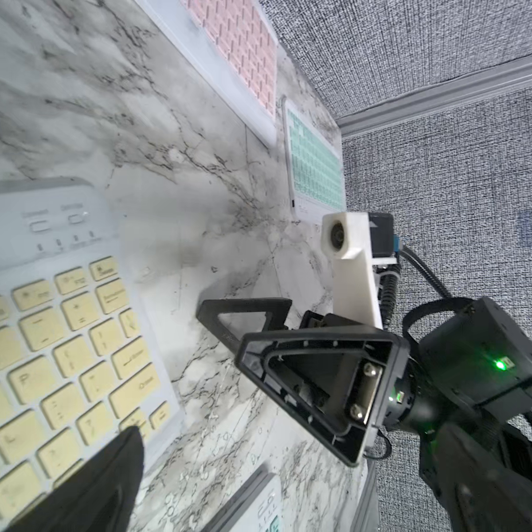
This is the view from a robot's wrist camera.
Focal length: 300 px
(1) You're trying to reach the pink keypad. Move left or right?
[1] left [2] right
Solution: [1]
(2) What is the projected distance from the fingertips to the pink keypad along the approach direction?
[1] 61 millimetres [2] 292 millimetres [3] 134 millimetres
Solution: [2]
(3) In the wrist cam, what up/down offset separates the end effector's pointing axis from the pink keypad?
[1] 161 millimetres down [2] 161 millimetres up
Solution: [2]
